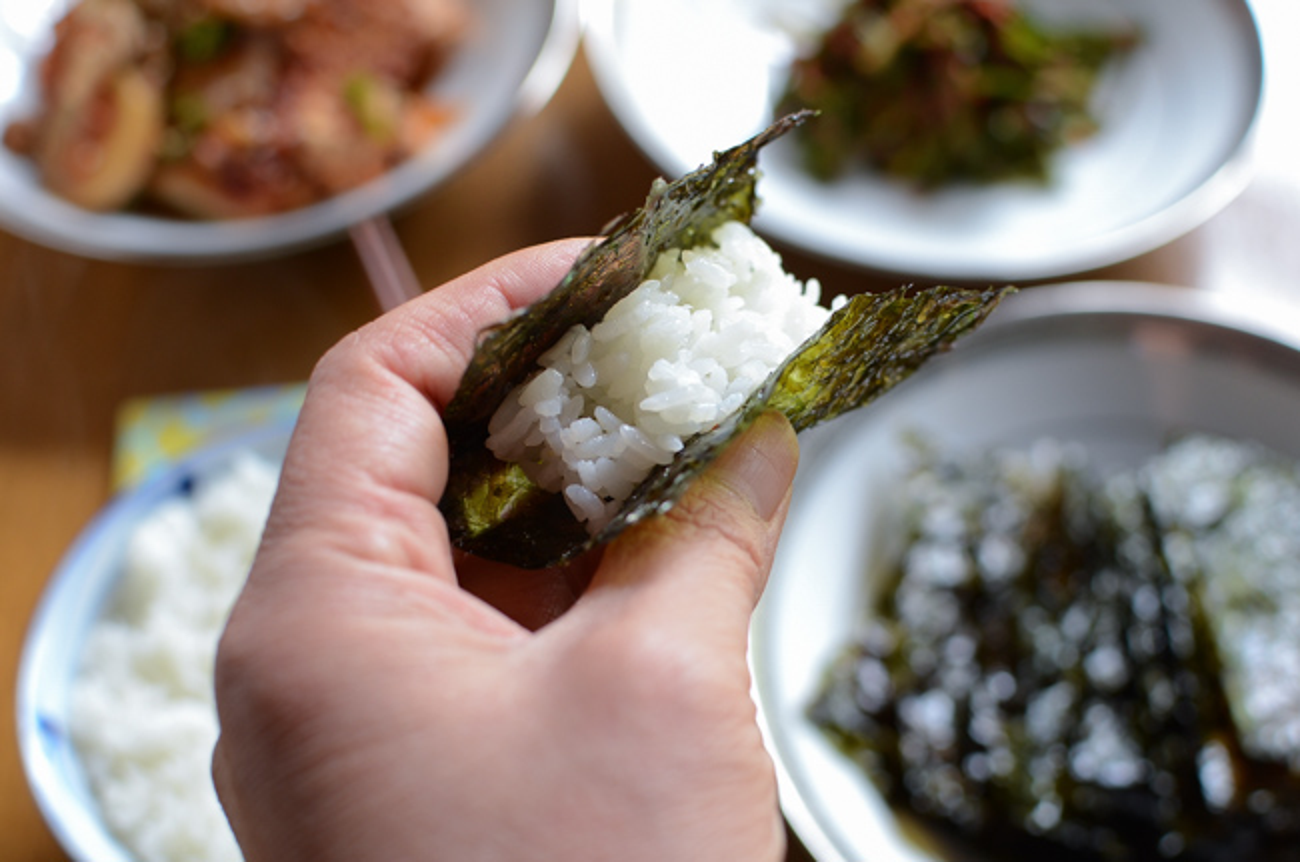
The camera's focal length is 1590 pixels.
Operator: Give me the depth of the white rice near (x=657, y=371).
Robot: roughly 209 mm
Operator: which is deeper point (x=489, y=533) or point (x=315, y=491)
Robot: point (x=489, y=533)
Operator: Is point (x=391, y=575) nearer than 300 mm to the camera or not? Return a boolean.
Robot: true
